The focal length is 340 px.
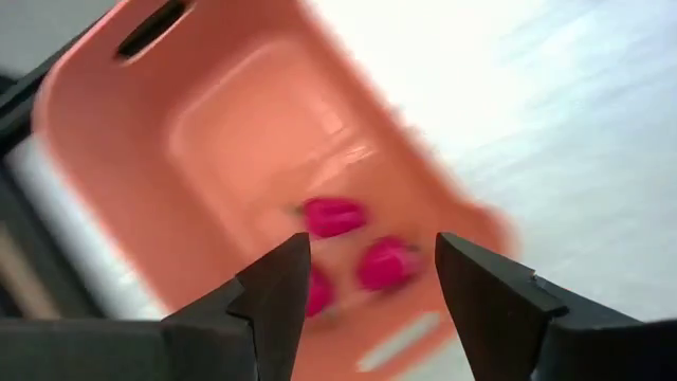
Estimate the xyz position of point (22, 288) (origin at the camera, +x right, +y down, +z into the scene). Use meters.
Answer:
(-0.233, 0.069, 0.249)

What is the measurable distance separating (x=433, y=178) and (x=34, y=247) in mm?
278

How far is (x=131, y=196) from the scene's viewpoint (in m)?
0.18

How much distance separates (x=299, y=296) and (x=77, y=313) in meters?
0.24

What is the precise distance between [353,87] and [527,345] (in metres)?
0.17

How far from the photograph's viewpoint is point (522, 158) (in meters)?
0.21

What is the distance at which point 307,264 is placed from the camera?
0.313 feet

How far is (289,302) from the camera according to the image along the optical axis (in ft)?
0.26

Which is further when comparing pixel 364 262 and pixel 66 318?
pixel 66 318

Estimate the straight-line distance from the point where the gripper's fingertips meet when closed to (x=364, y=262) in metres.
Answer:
0.10

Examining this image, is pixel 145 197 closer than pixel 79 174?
No

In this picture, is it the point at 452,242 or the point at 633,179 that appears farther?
the point at 633,179

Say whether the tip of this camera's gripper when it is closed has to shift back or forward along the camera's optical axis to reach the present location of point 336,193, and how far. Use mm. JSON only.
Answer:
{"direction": "forward", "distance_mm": 111}

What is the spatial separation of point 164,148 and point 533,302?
0.23 m

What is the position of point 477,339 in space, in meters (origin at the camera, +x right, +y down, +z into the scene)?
(0.032, 0.034, 0.081)

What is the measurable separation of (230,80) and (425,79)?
0.12 m

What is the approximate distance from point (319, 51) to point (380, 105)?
56 millimetres

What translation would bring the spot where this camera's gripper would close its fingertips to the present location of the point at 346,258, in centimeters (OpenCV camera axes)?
(-0.7, 2.3, 11.3)

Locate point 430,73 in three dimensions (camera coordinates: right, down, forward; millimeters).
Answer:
(56, -76, 215)

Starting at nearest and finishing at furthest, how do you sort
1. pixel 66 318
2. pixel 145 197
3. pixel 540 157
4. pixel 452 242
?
pixel 452 242 → pixel 145 197 → pixel 540 157 → pixel 66 318

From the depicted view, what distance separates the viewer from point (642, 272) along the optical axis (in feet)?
0.69

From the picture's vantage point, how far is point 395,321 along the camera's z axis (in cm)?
18.6

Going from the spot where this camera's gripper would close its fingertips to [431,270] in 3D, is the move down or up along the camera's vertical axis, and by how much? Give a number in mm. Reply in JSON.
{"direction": "down", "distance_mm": 29}

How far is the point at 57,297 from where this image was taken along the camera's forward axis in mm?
244

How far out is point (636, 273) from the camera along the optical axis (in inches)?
8.25

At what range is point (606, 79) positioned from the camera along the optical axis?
20.6 centimetres

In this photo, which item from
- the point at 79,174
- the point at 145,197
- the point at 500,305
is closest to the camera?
the point at 500,305
